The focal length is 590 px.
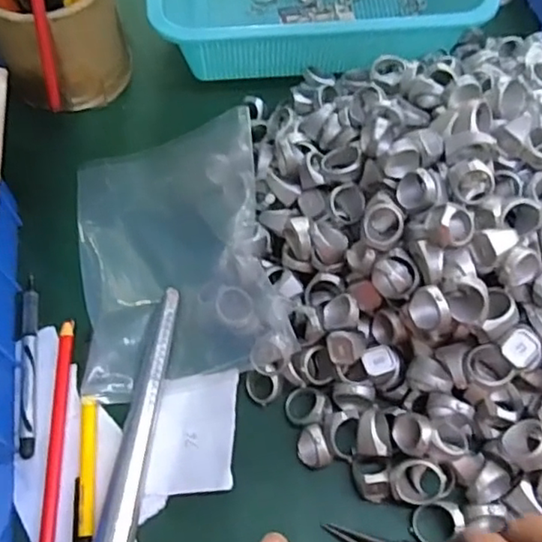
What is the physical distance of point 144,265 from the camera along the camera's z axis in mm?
415

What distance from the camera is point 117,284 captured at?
404 mm

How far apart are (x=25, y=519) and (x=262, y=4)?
45.9cm

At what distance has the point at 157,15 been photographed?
0.44 metres

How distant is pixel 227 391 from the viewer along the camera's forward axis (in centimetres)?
36.2

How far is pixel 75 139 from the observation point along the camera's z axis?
1.570ft

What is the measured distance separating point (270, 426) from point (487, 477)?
0.416 feet

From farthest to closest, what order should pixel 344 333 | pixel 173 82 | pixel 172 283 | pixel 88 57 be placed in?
pixel 173 82, pixel 88 57, pixel 172 283, pixel 344 333

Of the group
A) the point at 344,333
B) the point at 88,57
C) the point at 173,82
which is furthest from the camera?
the point at 173,82

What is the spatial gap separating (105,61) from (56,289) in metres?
0.19

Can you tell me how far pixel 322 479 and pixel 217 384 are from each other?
85mm

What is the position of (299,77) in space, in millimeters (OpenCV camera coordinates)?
(23, -157, 481)

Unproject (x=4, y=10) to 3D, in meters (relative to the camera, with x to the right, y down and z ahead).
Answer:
(-0.183, -0.179, 0.410)

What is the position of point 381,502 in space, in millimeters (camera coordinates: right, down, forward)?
(64, 134, 342)

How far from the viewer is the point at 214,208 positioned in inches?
16.99

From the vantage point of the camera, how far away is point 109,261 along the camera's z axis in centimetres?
41.4

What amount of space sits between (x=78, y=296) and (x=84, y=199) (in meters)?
0.08

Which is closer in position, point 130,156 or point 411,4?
point 130,156

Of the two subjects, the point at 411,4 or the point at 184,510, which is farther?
the point at 411,4

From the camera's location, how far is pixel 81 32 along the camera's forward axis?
438 mm

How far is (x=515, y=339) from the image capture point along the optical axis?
323mm

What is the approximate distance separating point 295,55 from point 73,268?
0.786ft

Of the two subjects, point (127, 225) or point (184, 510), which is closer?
point (184, 510)
